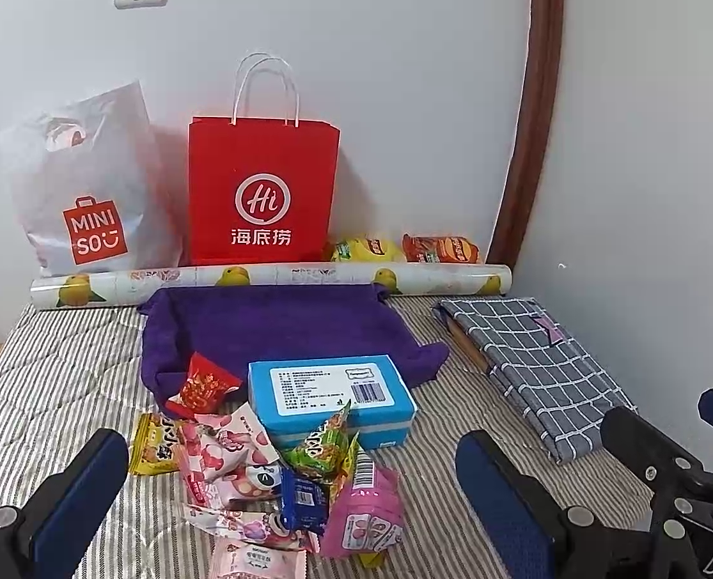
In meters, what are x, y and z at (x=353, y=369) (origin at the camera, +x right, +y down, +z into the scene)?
(-0.002, 0.083, 0.405)

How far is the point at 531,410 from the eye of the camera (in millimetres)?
450

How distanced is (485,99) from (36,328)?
93.1 centimetres

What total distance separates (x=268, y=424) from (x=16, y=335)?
42.4 centimetres

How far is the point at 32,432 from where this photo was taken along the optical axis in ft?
0.949

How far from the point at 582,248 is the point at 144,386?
809mm

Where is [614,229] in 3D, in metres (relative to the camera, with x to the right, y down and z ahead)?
(0.503, -0.124, 0.636)

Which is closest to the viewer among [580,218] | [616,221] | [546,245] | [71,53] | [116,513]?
[116,513]

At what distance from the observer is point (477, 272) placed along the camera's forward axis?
0.743 metres

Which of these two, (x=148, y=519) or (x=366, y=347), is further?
(x=366, y=347)

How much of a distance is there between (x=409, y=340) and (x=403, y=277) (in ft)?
0.584

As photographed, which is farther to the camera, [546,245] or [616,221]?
[546,245]

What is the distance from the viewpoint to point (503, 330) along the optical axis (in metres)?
0.606

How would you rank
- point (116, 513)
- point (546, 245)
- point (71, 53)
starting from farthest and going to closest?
point (546, 245) > point (71, 53) > point (116, 513)

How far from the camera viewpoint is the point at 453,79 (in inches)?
27.54

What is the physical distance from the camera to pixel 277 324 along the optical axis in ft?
1.812

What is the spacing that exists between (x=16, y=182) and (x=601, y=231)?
1009mm

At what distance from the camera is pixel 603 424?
0.443ft

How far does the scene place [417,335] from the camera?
603 mm

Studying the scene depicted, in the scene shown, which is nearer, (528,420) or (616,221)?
(528,420)

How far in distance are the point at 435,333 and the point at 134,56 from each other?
0.671m

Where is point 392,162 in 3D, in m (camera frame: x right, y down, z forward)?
(0.077, -0.251, 0.752)

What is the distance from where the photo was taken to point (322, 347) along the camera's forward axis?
52.1 centimetres
